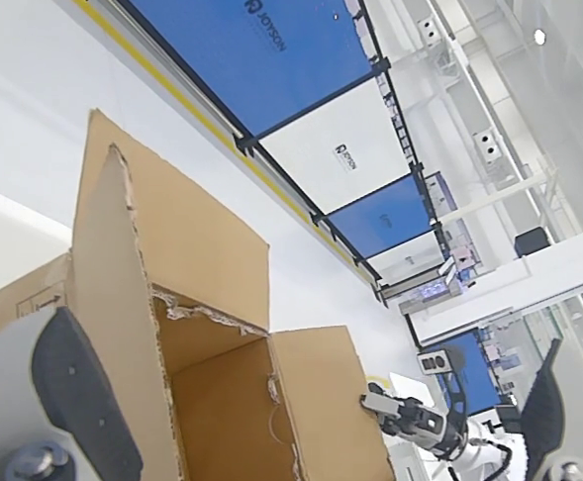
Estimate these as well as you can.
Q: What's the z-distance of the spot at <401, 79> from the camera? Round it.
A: Roughly 28 ft.
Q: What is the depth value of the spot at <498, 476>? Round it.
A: Roughly 2 ft.
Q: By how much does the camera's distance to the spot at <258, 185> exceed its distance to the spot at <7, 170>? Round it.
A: Roughly 7 ft.
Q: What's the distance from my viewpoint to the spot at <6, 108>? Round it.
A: Roughly 5 ft.
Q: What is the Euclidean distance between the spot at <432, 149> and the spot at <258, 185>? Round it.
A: Roughly 18 ft.
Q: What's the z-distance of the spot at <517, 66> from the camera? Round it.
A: Roughly 30 ft.
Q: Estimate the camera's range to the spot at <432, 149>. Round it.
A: Roughly 28 ft.
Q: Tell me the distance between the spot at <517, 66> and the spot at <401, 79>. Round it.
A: Roughly 8 ft.
